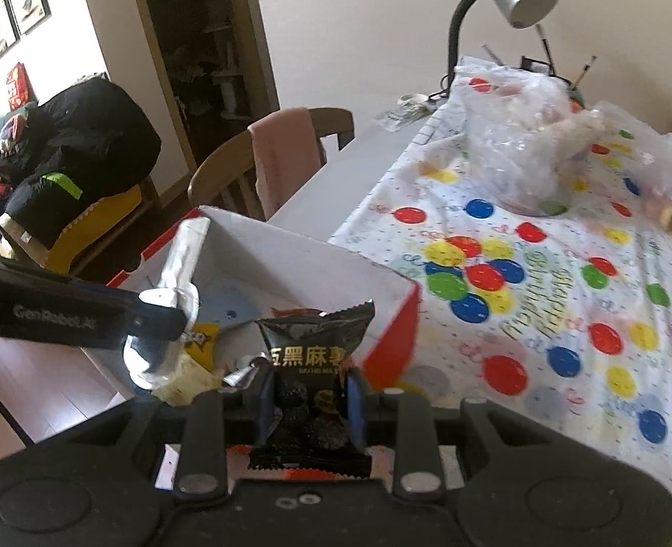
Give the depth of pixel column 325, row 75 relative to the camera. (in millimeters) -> About 1037 millimeters.
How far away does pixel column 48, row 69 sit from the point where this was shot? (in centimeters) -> About 154.1 centimeters.
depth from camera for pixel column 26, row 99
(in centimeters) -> About 175.7 centimeters.
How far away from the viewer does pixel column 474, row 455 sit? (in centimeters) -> About 7.2 centimeters.
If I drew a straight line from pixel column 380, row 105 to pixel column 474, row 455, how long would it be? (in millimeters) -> About 1095 millimeters.
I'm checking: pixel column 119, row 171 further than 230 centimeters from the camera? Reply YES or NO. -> NO.
